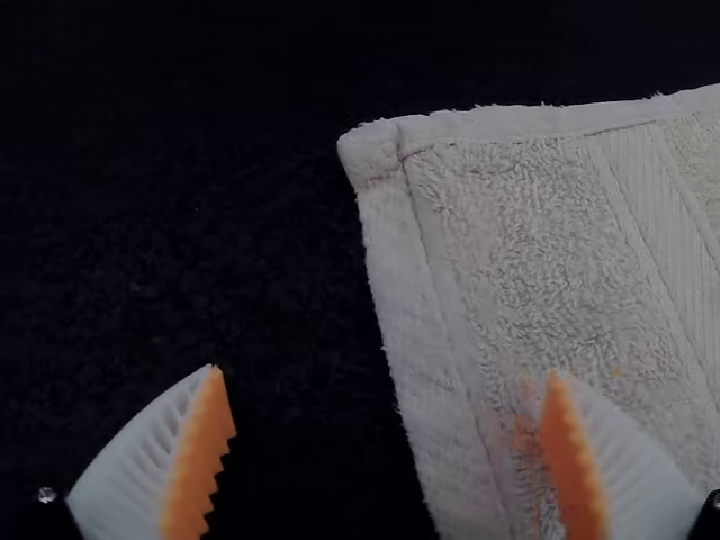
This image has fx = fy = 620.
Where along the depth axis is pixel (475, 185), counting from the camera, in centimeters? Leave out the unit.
13.5
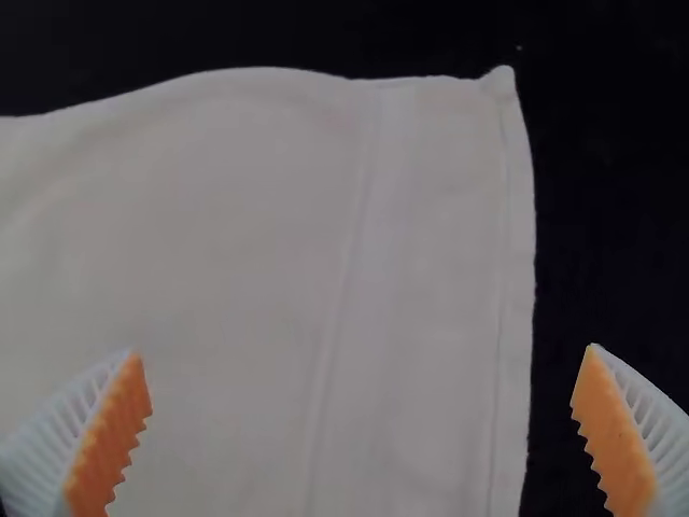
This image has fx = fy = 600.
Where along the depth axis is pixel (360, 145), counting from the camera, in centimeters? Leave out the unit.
30.8
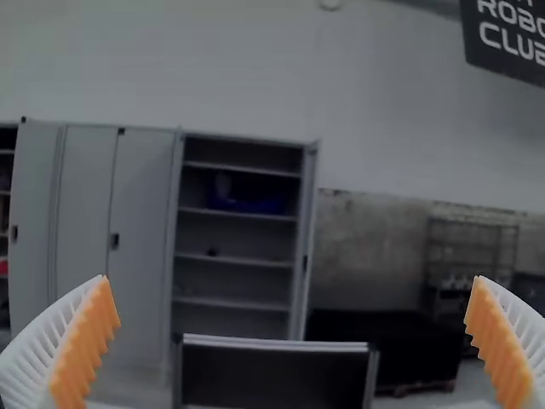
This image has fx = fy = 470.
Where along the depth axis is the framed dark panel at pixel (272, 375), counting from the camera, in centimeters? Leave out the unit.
172.5
